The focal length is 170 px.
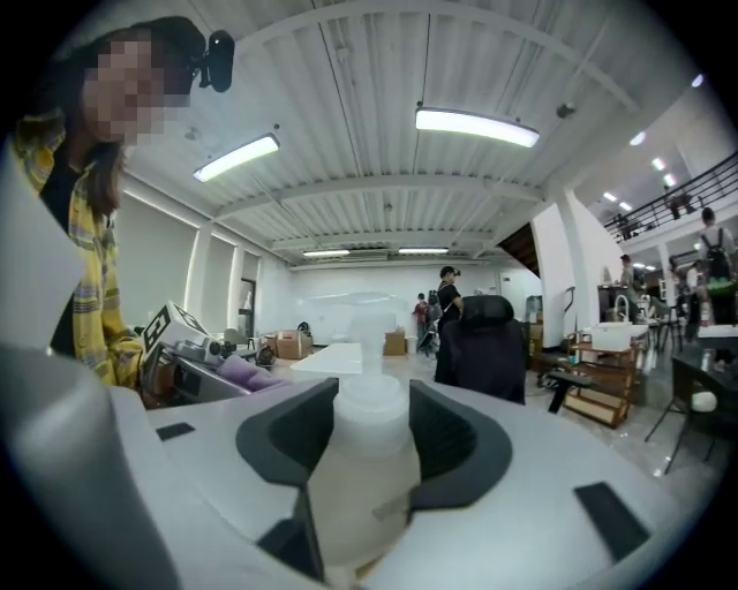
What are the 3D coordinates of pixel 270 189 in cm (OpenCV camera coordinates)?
(-163.9, -169.1, 227.5)

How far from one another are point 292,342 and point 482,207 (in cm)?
508.6

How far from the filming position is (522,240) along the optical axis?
3.120 metres

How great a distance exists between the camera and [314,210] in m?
2.983

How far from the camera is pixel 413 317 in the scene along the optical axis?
507.0 centimetres

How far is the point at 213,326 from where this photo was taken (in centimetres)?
316.1

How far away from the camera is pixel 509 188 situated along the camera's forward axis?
196.8 cm

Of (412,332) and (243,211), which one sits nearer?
(243,211)

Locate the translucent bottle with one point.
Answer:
(366, 449)

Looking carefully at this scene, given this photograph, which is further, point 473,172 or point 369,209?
point 369,209

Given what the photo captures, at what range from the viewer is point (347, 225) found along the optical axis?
3606mm

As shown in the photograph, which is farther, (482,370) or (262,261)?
(262,261)

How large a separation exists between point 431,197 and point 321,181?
5.913 ft

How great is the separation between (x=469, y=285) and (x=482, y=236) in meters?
1.503

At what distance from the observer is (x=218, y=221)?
2.751 meters

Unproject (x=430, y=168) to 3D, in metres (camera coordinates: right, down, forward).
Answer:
(0.776, -1.729, 1.996)

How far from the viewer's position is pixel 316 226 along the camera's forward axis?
141.77 inches

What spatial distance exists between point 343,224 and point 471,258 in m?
3.674
